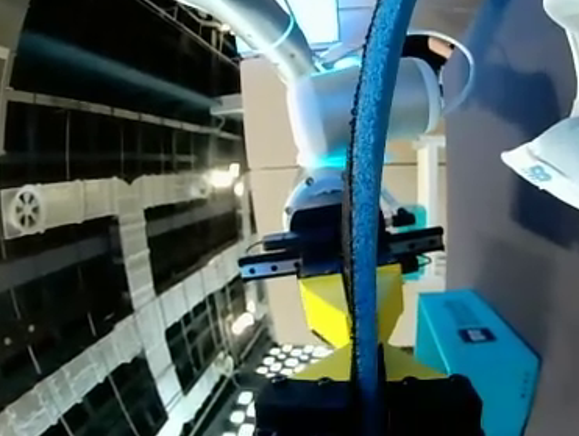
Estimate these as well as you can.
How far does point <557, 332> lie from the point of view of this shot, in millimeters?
297 millimeters or so.

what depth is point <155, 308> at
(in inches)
Its depth is about 197.5 inches.

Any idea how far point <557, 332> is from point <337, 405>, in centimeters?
Around 40.6 centimeters, point to point.

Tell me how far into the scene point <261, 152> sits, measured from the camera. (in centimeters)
233.1 centimeters.

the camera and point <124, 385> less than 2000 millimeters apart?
no

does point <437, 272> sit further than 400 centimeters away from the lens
no

